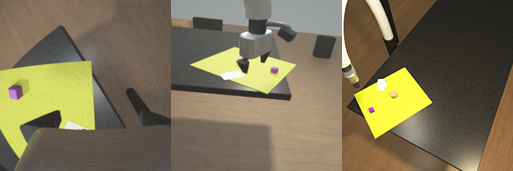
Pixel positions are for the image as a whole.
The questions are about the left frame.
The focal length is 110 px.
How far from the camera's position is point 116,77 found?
0.970 metres

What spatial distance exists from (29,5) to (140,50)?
1.128 meters

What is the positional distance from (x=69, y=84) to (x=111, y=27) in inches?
31.87

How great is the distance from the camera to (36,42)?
91.7cm

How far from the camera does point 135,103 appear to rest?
75.6 cm

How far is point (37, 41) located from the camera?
2.994 feet

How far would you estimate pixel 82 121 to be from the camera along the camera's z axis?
24.3cm

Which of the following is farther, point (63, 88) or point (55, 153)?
point (63, 88)

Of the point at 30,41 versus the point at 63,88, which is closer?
the point at 63,88

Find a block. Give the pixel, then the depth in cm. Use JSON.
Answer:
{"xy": [15, 92], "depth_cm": 20.4}

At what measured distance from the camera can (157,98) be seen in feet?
3.293

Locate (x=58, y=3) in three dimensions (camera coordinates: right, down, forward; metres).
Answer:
(-0.244, -0.708, 0.781)

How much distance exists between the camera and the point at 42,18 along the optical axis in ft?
2.742

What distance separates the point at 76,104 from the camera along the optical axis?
0.229 meters

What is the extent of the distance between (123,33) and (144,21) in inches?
9.46

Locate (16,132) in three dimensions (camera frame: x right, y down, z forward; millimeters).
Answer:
(-218, 144, 286)

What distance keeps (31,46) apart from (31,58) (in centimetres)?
88.5
